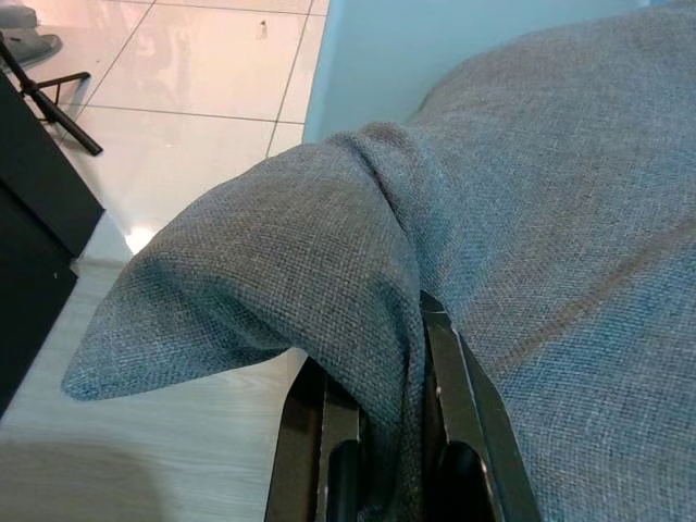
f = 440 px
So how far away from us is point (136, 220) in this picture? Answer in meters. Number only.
0.982
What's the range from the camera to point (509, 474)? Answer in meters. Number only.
0.062
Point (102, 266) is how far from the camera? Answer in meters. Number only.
0.918
